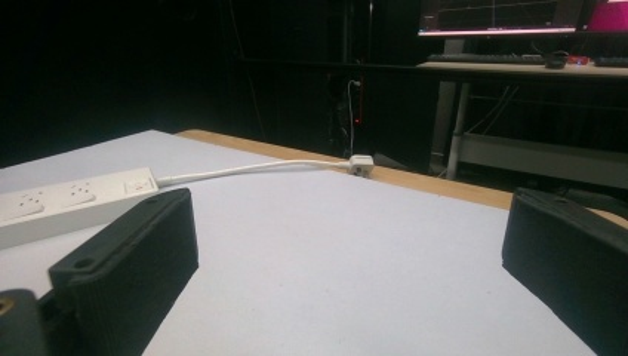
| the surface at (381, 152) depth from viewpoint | 227 cm. |
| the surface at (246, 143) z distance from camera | 66 cm. |
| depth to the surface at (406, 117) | 207 cm. |
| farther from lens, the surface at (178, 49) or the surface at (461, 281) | The surface at (178, 49). |
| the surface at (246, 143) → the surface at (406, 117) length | 162 cm. |
